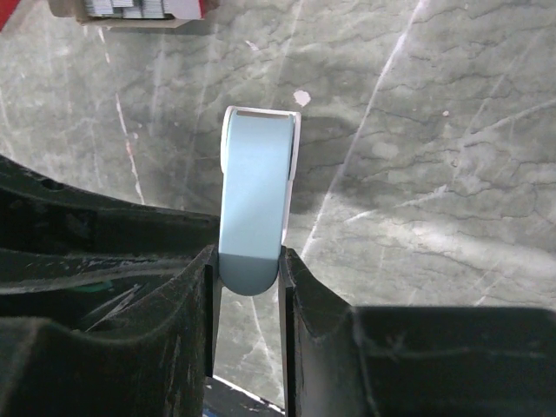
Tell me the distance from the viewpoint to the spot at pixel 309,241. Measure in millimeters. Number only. 189
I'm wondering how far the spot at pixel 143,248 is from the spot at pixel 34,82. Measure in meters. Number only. 0.161
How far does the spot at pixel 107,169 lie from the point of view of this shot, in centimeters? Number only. 24.8
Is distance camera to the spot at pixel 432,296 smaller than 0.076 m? nope
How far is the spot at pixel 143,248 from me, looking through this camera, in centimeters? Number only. 17.4
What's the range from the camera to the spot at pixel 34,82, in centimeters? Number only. 24.5
